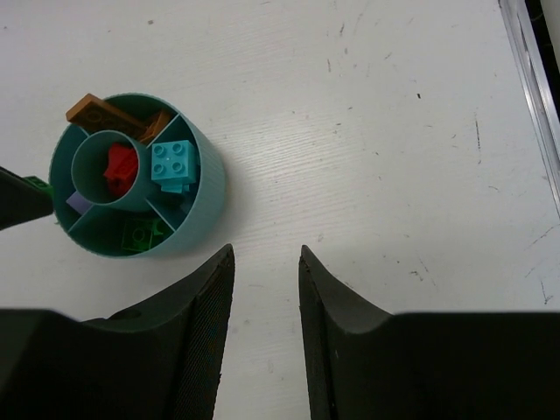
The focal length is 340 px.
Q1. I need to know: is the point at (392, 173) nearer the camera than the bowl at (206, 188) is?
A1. no

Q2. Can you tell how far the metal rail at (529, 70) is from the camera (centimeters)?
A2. about 35.0 cm

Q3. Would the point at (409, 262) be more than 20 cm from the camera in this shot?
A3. yes

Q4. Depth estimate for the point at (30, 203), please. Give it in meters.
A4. about 0.219 m

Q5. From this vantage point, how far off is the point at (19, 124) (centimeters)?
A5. about 43.3 cm

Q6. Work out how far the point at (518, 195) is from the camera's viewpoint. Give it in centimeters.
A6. about 34.0 cm

